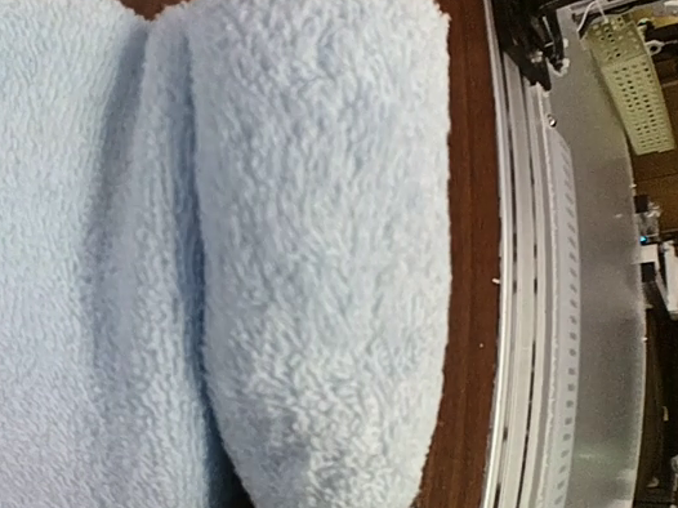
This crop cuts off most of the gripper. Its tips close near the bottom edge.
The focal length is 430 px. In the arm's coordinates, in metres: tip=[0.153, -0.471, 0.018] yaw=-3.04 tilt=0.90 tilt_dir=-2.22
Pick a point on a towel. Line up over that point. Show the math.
Towel: pixel (177, 264)
Where the gripper would land: (313, 482)
Gap right in the picture ≈ -0.043 m
Gap up in the picture ≈ 0.047 m
Picture right, in the arm's axes = (cos(yaw), sin(yaw)) = (cos(-3.04), sin(-3.04)) = (-0.995, -0.101)
Picture up, in the arm's axes = (-sin(yaw), cos(yaw)) = (0.101, -0.995)
Move = gap right * picture right + gap up * picture up = -0.043 * (-0.995, -0.101) + 0.047 * (0.101, -0.995) = (0.048, -0.042) m
Target = tip + move = (0.153, -0.471) + (0.048, -0.042) = (0.201, -0.513) m
Length of the move = sqrt(0.048^2 + (-0.042)^2) = 0.064 m
Lined up before moving (within 0.02 m)? 0.064 >= 0.02, so no
